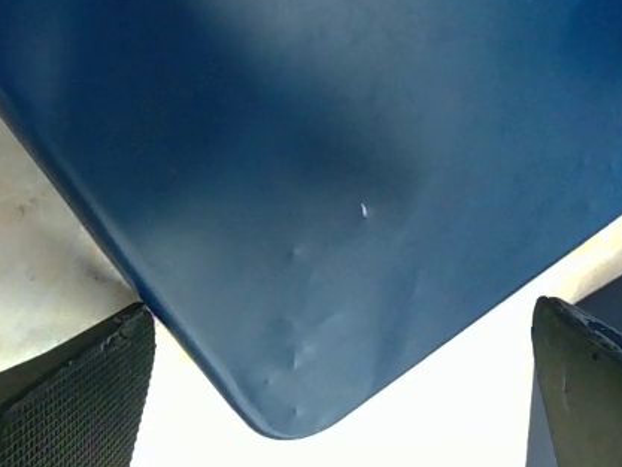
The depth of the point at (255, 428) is one hundred eighty-one millimetres.
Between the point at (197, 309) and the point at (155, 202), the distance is thirty millimetres.
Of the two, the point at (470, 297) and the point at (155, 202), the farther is the point at (470, 297).
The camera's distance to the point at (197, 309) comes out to one hundred forty-eight millimetres.
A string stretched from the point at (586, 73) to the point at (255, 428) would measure one hundred thirty-four millimetres.
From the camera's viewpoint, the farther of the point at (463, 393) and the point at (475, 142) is the point at (463, 393).
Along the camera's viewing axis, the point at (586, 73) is one hundred seventy-two millimetres out.
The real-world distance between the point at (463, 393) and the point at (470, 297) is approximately sixty-five millimetres.
